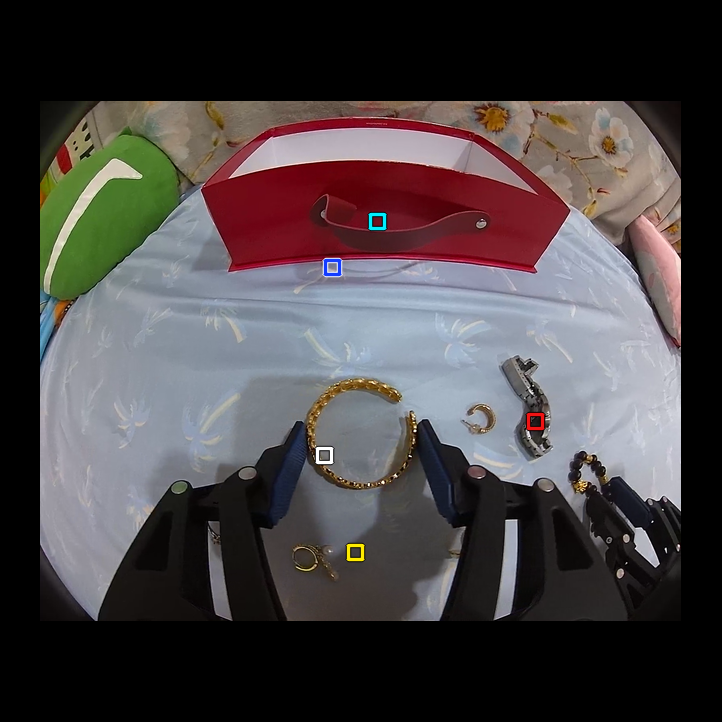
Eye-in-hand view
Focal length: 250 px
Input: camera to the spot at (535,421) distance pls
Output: About 4.8 in.
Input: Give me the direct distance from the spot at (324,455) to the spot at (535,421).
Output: About 5.0 in.
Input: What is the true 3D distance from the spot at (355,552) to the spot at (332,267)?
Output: About 8.1 in.
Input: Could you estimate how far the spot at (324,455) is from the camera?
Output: About 4.7 in.
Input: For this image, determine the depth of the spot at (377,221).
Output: About 6.8 in.
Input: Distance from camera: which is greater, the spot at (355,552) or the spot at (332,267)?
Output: The spot at (332,267).
